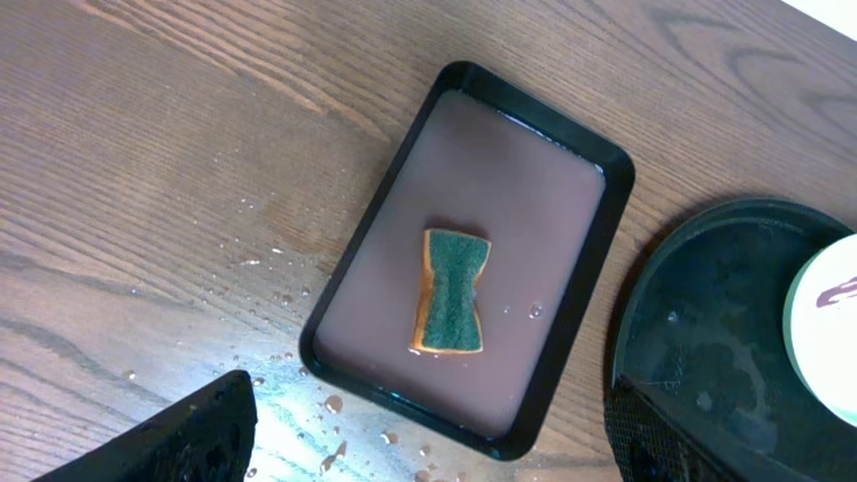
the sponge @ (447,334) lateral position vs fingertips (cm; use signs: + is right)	1.3
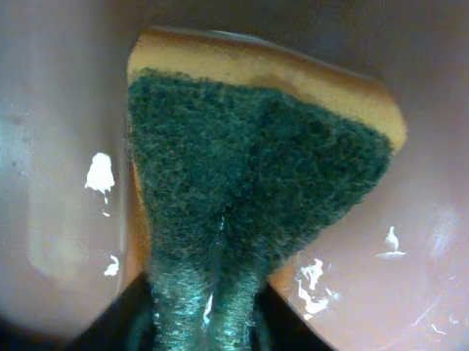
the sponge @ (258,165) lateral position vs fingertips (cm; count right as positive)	1.3
